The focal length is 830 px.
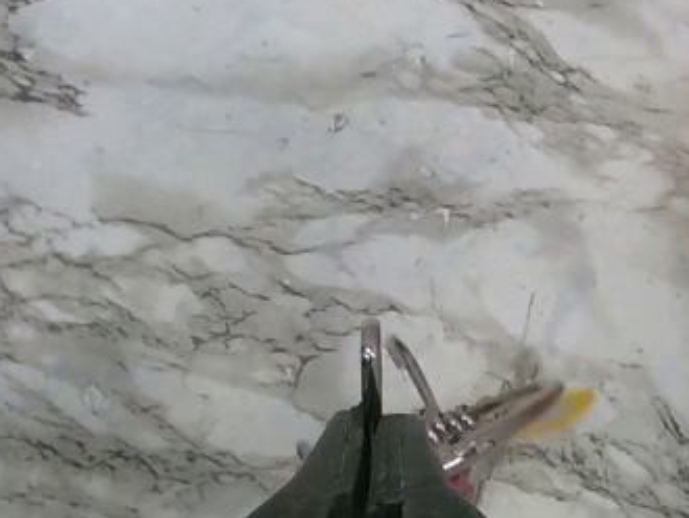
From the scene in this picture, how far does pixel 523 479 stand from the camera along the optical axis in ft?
0.983

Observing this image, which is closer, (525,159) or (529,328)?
(529,328)

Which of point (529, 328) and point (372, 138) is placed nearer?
point (529, 328)

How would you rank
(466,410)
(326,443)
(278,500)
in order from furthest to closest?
(466,410), (326,443), (278,500)

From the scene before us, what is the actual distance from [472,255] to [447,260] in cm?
1.0

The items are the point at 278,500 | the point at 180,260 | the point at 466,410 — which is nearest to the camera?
the point at 278,500

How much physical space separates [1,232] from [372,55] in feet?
0.542

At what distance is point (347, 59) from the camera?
35.3cm

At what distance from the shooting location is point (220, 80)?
0.351 m

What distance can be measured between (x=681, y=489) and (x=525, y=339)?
3.25 inches

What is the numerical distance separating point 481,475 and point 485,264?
83mm

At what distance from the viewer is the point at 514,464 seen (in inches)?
11.86

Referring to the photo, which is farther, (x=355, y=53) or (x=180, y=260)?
(x=355, y=53)

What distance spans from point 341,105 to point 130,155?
87 mm

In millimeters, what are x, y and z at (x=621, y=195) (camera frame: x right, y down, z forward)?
(114, -26, 333)

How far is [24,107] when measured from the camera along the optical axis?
0.348 meters

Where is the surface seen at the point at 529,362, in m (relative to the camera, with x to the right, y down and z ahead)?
(0.072, 0.040, 0.313)

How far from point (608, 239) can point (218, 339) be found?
0.525 ft

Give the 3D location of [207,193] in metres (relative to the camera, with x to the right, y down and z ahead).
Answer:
(-0.053, -0.025, 0.336)

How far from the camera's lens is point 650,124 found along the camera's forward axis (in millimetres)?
342

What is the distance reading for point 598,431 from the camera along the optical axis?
0.998 ft

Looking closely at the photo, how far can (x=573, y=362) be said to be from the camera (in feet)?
1.025

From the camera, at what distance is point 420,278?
32.4 cm
